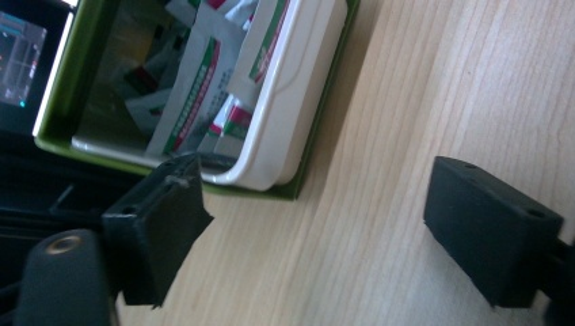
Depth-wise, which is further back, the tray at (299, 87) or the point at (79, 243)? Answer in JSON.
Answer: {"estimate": "tray at (299, 87)"}
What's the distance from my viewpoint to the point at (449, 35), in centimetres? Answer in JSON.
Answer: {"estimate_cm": 13.3}
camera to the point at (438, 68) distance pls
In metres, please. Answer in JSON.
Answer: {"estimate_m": 0.133}
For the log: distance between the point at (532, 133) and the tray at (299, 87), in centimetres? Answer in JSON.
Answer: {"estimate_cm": 9.1}
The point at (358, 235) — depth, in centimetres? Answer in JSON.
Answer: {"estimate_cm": 14.5}
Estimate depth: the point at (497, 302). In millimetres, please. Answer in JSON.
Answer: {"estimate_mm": 67}
